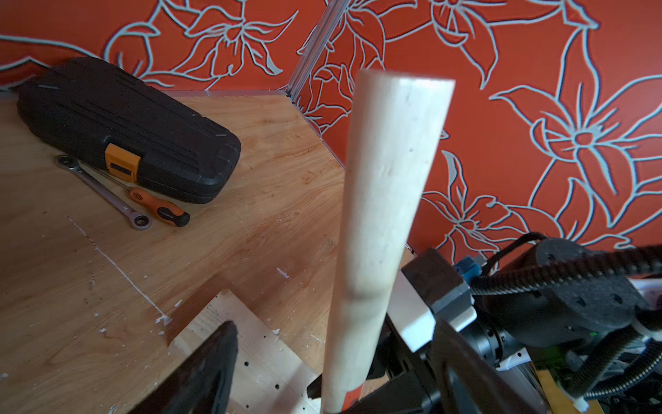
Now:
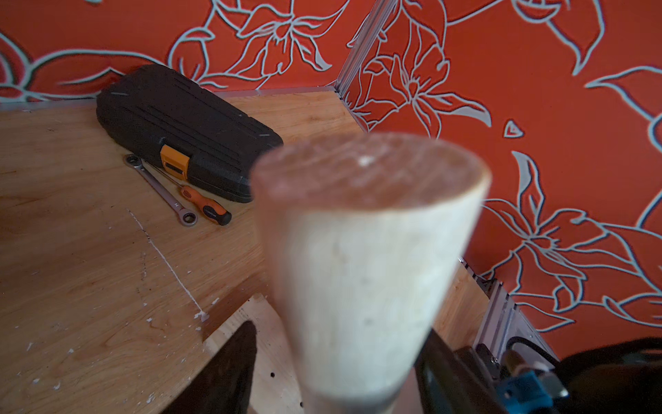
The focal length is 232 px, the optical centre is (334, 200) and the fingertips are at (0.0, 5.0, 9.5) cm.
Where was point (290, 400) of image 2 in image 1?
[265, 384]
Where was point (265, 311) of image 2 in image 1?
[234, 305]
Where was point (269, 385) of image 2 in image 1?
[244, 374]
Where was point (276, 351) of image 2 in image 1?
[248, 341]
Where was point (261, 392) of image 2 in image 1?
[236, 381]
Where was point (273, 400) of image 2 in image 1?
[249, 387]
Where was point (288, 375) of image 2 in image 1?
[262, 362]
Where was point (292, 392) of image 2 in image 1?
[267, 377]
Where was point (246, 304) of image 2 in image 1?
[213, 301]
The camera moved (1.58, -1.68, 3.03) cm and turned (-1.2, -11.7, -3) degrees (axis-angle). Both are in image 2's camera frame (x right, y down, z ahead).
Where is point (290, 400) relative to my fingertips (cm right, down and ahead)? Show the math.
Match in image 1: (265, 384)
Lens distortion: small
With the camera's turn undone = (265, 384) rotated by (1.2, 11.7, 3) degrees = (306, 366)
Parallax in y = 366 - 400 = -34 px
Pixels from centre = 366 - 200 = 166 px
Depth = (focal length * move down - pixels from centre * move ahead) / parallax = (232 * (-1.68) - 166 * 3.03) / (-34) = (-389.76 - 502.98) / (-34) = -892.74 / (-34) = 26.3 cm
Right of the camera ~ -5.1 cm
Down from the camera ~ 21.3 cm
From the fingertips = (right, down, depth) - fingertips = (-5.1, 21.3, 26.3) - (0.0, 5.0, 9.5) = (-5.1, 16.3, 16.8) cm
Would closing now pinch that exact spot? no
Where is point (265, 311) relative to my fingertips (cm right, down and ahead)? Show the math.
Match in image 1: (234, 305)
Lens distortion: small
With the camera's turn undone = (234, 305) rotated by (1.2, 11.7, 3) degrees = (282, 289)
Parallax in y = 289 - 311 = -22 px
Pixels from centre = 289 - 200 = 89 px
Depth = (focal length * move down - pixels from centre * move ahead) / parallax = (232 * (-1.68) - 89 * 3.03) / (-22) = (-389.76 - 269.67) / (-22) = -659.43 / (-22) = 30.0 cm
Right of the camera ~ -9.0 cm
Down from the camera ~ 13.5 cm
From the fingertips = (right, down, depth) - fingertips = (-9.0, 13.5, 30.0) - (0.0, 5.0, 9.5) = (-9.0, 8.5, 20.5) cm
Would closing now pinch that exact spot? no
